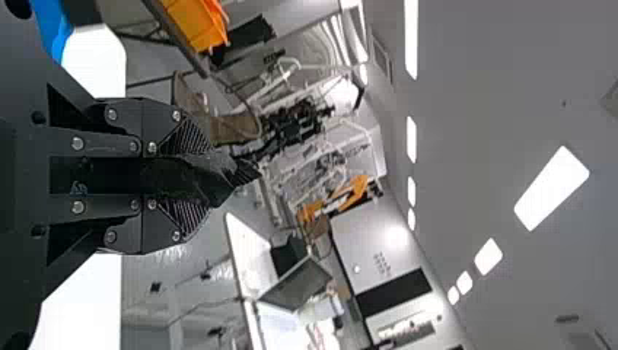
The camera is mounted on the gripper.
> Is the camera closer to pixel (494,274) than to pixel (509,174)? (Y/N)
N.
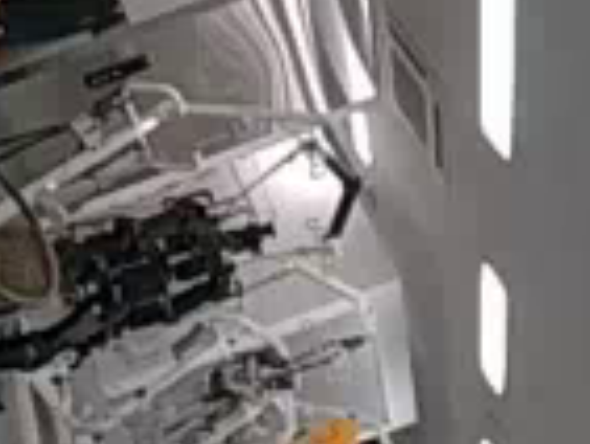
> Is the camera closer to pixel (395,23) than to pixel (533,90)? (Y/N)
N.
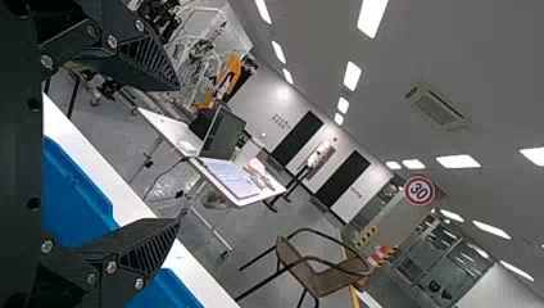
> Is the camera closer to pixel (177,176) than to pixel (293,57)? (Y/N)
Y.
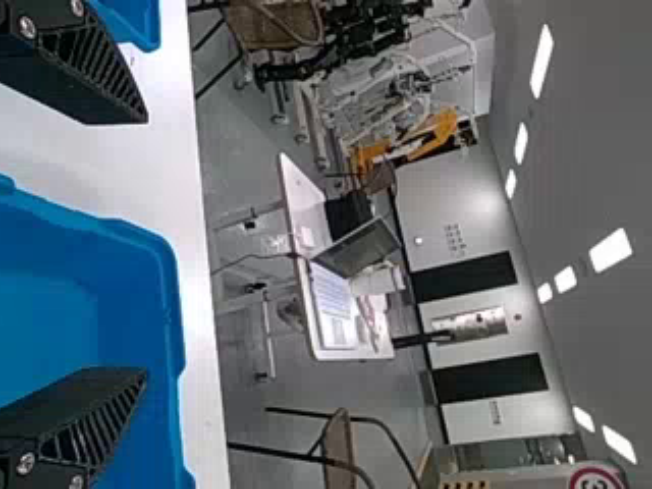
> Is the camera closer to pixel (149,310) than to pixel (559,117)? (Y/N)
Y.
